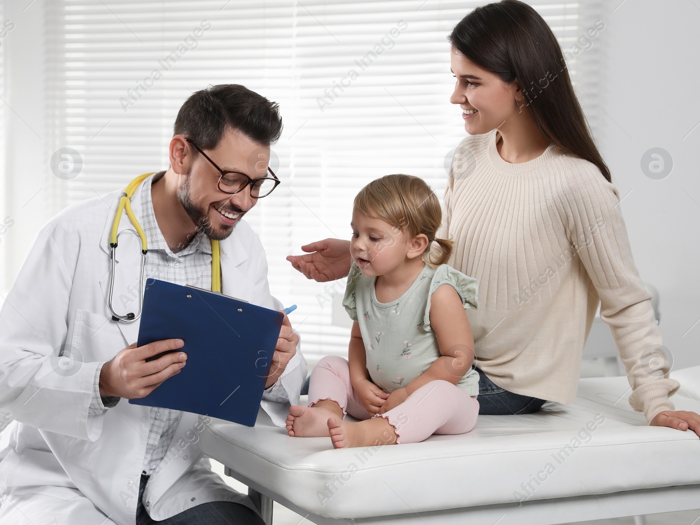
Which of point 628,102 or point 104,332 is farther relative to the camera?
point 628,102

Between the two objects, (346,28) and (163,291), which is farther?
(346,28)

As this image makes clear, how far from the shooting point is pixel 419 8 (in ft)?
10.4

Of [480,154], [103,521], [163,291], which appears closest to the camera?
[163,291]

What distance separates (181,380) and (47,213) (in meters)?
2.90

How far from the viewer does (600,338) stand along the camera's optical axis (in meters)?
2.43

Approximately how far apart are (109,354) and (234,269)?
0.32 meters

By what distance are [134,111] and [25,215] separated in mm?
855

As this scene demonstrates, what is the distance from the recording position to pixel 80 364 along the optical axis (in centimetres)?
120

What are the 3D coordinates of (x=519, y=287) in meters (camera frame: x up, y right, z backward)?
(-0.06, 0.39, -1.44)

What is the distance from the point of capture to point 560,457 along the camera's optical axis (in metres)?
1.13

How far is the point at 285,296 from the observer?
11.2 feet

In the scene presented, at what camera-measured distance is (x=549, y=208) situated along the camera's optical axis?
1.39m

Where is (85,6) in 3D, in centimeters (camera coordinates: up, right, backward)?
(141, -146, -351)

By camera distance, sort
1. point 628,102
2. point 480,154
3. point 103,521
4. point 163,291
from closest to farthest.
point 163,291 < point 103,521 < point 480,154 < point 628,102

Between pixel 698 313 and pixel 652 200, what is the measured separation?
1.70 feet

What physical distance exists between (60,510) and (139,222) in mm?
586

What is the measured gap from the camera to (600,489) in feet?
3.84

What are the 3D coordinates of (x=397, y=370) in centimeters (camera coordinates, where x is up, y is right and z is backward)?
(-23, 10, -136)

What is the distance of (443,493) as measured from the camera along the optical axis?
1067 mm

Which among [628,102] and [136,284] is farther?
[628,102]

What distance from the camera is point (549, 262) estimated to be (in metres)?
1.42

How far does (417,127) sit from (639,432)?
2.22 metres
